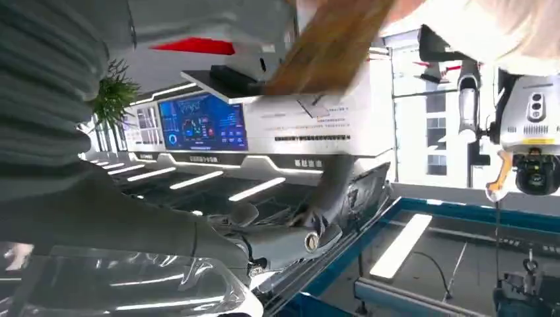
distance between pixel (469, 137) and pixel (255, 110) (m) = 5.2
which farther pixel (516, 152) or pixel (255, 110) = pixel (255, 110)
pixel (469, 137) distance to camera (m) = 1.6
nearest pick (pixel (319, 160), pixel (522, 170)) = pixel (522, 170)
